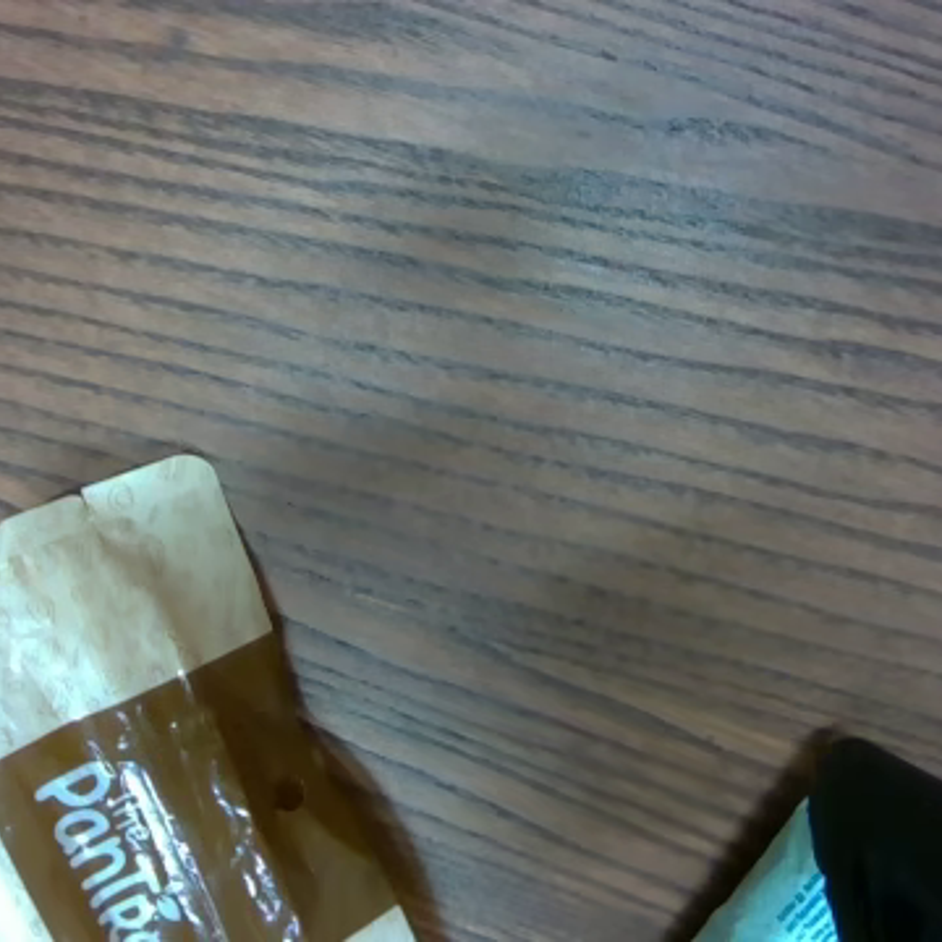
1. Quick sanity check: is the packet at pixel <155, 812> closer than 20 cm to the end effector tips?
[a] No [b] Yes
[b] Yes
